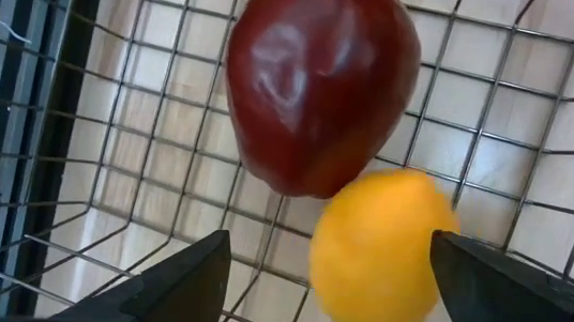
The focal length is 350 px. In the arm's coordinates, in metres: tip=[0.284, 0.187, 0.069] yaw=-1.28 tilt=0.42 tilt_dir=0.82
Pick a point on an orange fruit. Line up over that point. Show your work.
Orange fruit: pixel (373, 280)
Spot straight below the gripper: (340, 235)
Gap right in the picture ≈ 0.012 m
Gap up in the picture ≈ -0.016 m
Picture right, in the arm's axes = (cos(yaw), sin(yaw)) = (cos(-1.28), sin(-1.28)) = (0.287, -0.958)
Picture up, in the arm's axes = (-sin(yaw), cos(yaw)) = (0.958, 0.287)
Move = gap right × picture right + gap up × picture up = 0.012 × (0.287, -0.958) + (-0.016) × (0.958, 0.287) = (-0.012, -0.016) m
Goal = tip + move = (0.284, 0.187) + (-0.012, -0.016) = (0.272, 0.171) m
Length of the move = √((-0.012)² + (-0.016)²) = 0.02000 m
Lined up to begin with (within 0.02 m)? 0.02000 ≥ 0.02, so no
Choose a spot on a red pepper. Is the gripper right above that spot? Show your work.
Red pepper: pixel (322, 59)
Spot straight below the gripper: (340, 235)
Gap right in the picture ≈ -0.003 m
Gap up in the picture ≈ 0.059 m
Picture right, in the arm's axes = (cos(yaw), sin(yaw)) = (cos(-1.28), sin(-1.28)) = (0.287, -0.958)
Picture up, in the arm's axes = (-sin(yaw), cos(yaw)) = (0.958, 0.287)
Move = gap right × picture right + gap up × picture up = -0.003 × (0.287, -0.958) + 0.059 × (0.958, 0.287) = (0.056, 0.020) m
Goal = tip + move = (0.284, 0.187) + (0.056, 0.020) = (0.340, 0.207) m
Length of the move = √(0.056² + 0.020²) = 0.059 m
Lined up (within 0.02 m)? 0.059 ≥ 0.02, so no
